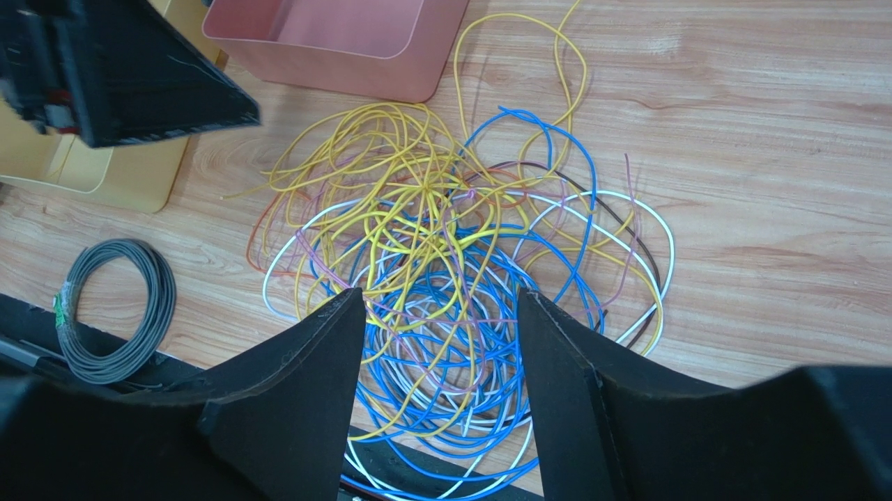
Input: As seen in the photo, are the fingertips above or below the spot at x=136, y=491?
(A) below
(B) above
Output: B
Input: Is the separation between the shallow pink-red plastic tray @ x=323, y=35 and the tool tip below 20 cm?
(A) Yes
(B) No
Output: B
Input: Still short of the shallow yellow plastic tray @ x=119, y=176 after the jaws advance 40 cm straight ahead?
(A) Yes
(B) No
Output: B
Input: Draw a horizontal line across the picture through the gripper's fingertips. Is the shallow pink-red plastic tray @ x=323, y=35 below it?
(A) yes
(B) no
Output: B
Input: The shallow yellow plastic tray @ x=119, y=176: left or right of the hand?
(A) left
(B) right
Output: A
